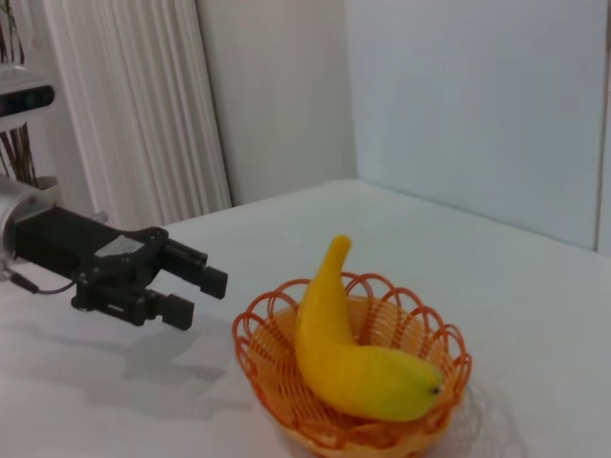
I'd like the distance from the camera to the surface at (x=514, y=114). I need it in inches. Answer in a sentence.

From the lens, the surface at (x=514, y=114) is about 21.5 in away.

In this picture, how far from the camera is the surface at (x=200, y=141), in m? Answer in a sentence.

In camera coordinates, the surface at (x=200, y=141) has a depth of 1.339 m.

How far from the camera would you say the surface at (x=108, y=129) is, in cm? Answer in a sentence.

From the viewpoint of this photo, the surface at (x=108, y=129) is 123.4 cm away.

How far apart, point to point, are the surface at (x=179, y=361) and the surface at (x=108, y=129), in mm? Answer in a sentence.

The distance separating the surface at (x=179, y=361) and the surface at (x=108, y=129) is roughly 928 mm.

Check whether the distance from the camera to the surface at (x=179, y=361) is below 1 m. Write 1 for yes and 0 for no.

1

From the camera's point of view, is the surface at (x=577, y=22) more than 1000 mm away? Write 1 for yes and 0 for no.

0

